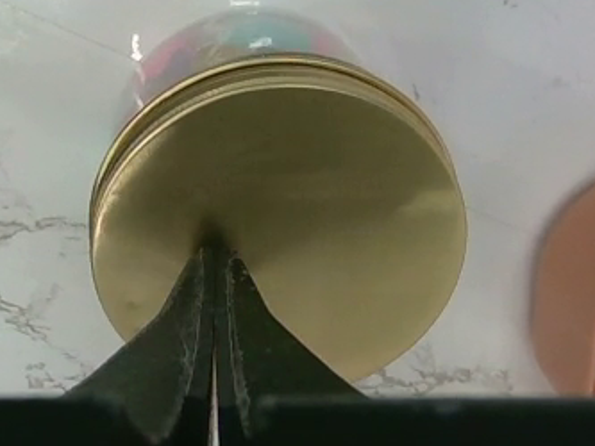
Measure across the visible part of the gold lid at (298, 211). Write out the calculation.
True size ≈ 8.0 cm
Edge pixels: (100, 175), (465, 242)
Size in the image = sqrt((465 - 100)^2 + (242 - 175)^2) = 371 px
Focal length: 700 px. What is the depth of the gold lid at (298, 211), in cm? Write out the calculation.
Distance = focal length * true size / size in the image = 700 * 8.0 / 371 = 15.1 cm
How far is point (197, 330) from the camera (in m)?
0.10
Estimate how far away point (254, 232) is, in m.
0.15
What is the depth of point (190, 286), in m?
0.12
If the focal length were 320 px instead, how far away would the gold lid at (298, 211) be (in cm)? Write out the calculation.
Distance = focal length * true size / size in the image = 320 * 8.0 / 371 = 6.9 cm
